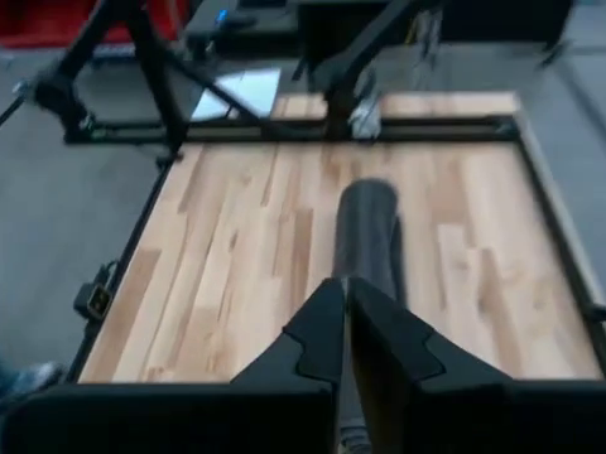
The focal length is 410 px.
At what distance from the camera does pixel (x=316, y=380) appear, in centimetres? 5.7
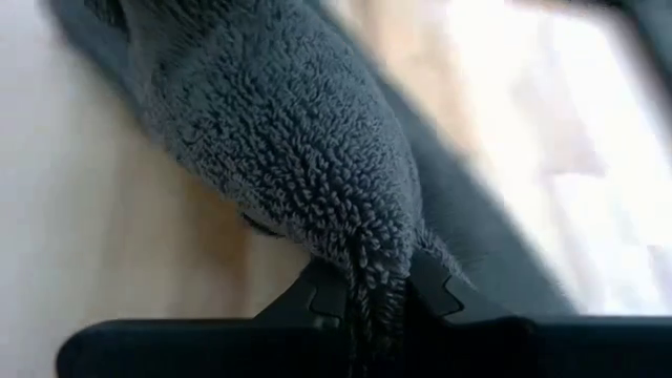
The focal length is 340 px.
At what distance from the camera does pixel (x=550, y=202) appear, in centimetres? 24.4
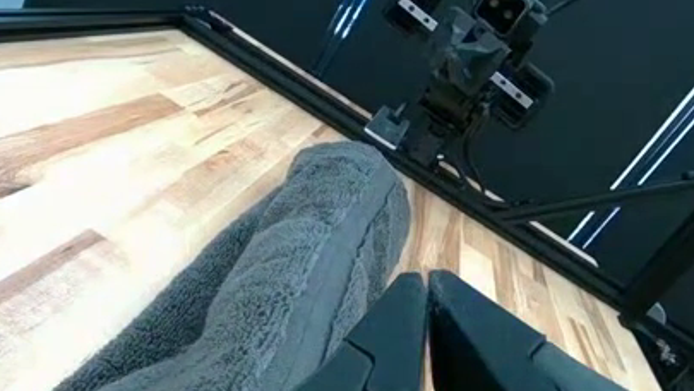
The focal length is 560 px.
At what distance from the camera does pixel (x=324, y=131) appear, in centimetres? 78.1
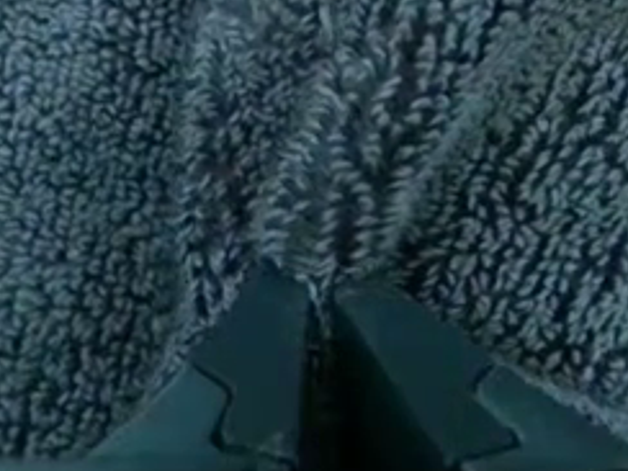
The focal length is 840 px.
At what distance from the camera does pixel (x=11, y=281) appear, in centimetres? 10.4
